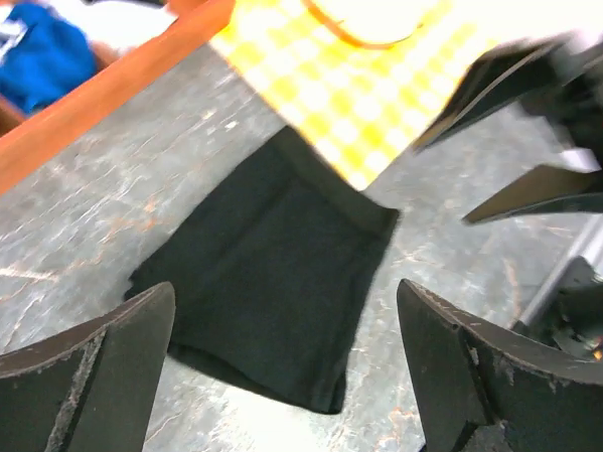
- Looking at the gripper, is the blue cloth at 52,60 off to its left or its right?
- Left.
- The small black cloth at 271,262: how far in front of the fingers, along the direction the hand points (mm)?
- 130 millimetres.
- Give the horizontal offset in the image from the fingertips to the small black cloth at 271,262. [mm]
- 14 millimetres left.
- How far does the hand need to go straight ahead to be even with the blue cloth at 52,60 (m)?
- 0.204 metres.
